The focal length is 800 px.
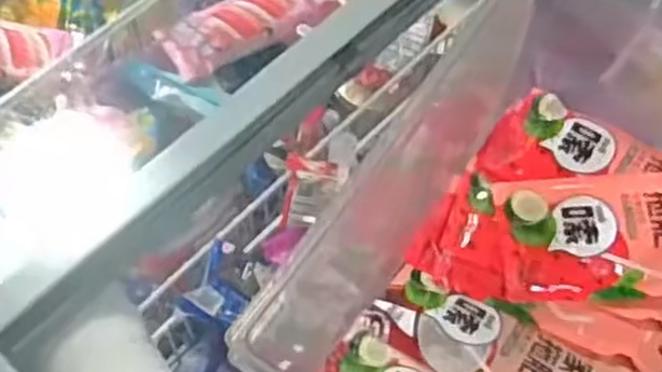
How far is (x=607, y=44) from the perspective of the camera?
751mm

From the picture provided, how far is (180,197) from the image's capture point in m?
0.555

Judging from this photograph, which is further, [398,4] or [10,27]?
[10,27]

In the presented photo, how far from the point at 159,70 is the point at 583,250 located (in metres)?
0.520

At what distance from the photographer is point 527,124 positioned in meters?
0.509

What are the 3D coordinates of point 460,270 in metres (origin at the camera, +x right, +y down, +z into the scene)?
(0.076, 0.050, 0.474)

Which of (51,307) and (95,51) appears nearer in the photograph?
(51,307)

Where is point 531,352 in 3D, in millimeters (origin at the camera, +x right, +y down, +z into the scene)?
(110, 92, 449)

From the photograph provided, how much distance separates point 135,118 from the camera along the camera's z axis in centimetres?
80.0

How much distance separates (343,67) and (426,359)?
26.2 cm

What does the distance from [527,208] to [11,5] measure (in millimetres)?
691

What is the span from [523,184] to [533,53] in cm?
36.0

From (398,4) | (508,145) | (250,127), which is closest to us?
(508,145)

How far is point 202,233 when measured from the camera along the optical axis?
2.325 ft

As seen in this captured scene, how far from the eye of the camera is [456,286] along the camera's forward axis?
1.554ft

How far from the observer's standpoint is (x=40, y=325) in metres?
0.498

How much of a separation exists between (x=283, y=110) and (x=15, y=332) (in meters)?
0.246

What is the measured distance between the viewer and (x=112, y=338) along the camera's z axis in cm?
51.0

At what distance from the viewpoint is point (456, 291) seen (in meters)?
0.473

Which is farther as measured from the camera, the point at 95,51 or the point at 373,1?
the point at 95,51

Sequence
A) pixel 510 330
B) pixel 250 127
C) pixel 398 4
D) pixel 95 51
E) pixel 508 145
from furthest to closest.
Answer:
pixel 95 51, pixel 398 4, pixel 250 127, pixel 508 145, pixel 510 330

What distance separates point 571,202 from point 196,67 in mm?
474

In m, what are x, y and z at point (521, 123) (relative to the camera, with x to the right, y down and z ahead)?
(0.117, -0.038, 0.508)
